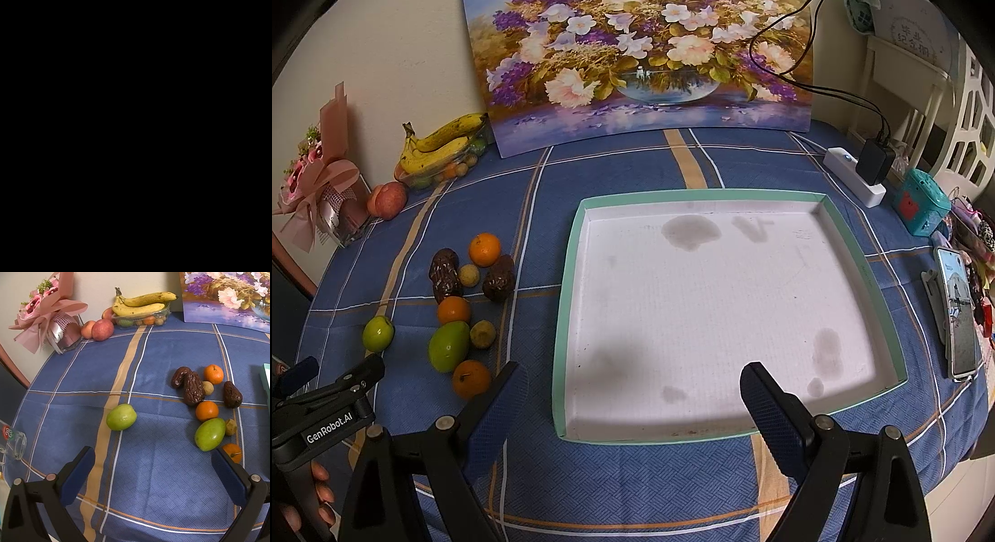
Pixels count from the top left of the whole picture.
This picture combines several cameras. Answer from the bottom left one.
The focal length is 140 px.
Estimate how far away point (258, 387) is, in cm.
22.2
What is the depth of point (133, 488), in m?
0.18
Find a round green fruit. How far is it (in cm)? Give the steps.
Location: (121, 417)
Opposite edges: (108, 427), (133, 409)
Apparent size = √((133 − 108)² + (427 − 409)²) = 31 px
Real size ≈ 5.0 cm
Depth = focal length × real size / apparent size = 140 × 5.0 / 31 = 22.6 cm
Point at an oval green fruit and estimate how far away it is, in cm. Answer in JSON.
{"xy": [210, 433], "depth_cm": 17.0}
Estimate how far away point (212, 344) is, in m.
0.30
